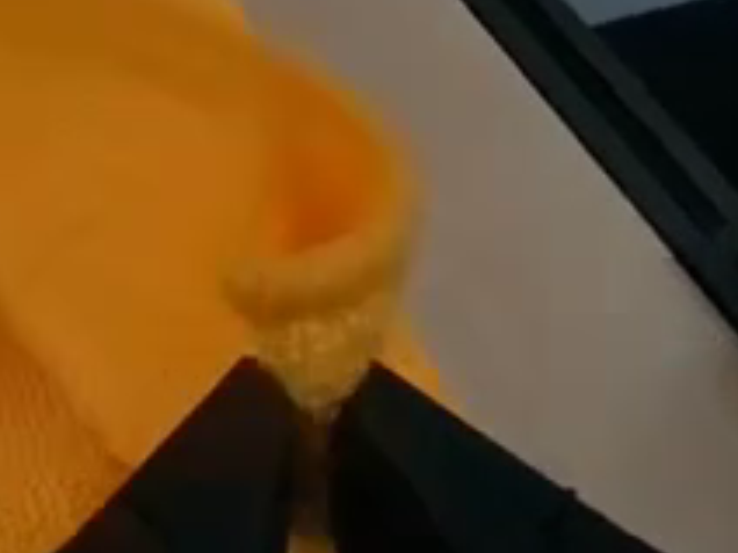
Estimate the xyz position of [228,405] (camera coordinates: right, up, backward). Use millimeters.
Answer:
(-12, -10, -91)

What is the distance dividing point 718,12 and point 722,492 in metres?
0.44

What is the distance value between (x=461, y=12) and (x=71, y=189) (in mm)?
101

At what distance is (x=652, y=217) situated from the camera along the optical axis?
0.714 ft

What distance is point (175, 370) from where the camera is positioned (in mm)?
161

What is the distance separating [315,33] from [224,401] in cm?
15.0

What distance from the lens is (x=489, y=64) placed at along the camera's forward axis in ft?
0.76

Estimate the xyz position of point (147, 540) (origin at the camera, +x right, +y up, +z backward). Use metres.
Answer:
(-0.014, -0.016, -0.068)

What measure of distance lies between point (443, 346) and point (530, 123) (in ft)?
0.18

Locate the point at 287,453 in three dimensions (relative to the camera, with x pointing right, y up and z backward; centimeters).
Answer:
(-0.7, -1.3, -8.6)

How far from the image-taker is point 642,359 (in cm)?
20.0

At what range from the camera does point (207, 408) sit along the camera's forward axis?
0.09 meters

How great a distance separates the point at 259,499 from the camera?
75 mm

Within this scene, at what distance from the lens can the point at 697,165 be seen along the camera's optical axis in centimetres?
22.6

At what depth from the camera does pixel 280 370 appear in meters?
0.10

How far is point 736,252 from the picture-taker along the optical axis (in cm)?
21.4

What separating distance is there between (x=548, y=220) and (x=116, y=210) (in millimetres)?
82
